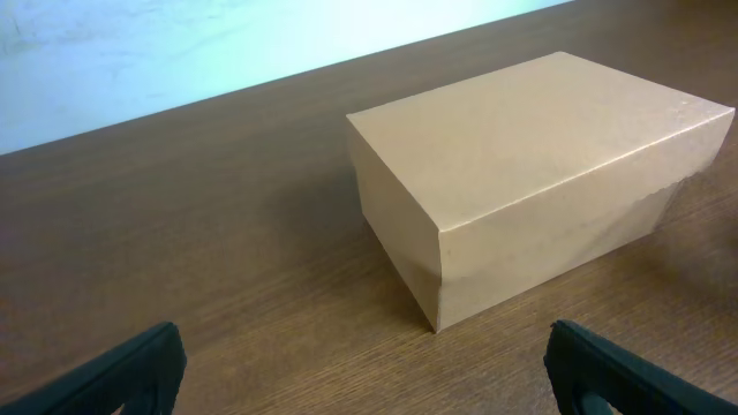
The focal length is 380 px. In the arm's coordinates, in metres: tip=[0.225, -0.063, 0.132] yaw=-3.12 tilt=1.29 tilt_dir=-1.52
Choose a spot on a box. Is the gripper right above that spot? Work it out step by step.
Box: pixel (524, 165)
Where the gripper would land: below the image
Error right in the image ≈ 0.083 m
Error up in the image ≈ 0.124 m
Image right, in the arm's axes = (cos(yaw), sin(yaw)) = (cos(-3.12), sin(-3.12)) = (-1.000, -0.022)
Image up, in the arm's axes = (-sin(yaw), cos(yaw)) = (0.022, -1.000)
Move = error right × image right + error up × image up = 0.083 × (-1.000, -0.022) + 0.124 × (0.022, -1.000) = (-0.080, -0.126) m
New position = tip + move = (0.225, -0.063) + (-0.080, -0.126) = (0.145, -0.189) m
Length of the move = √((-0.080)² + (-0.126)²) = 0.149 m
Lined up (within 0.02 m)? 0.149 ≥ 0.02, so no
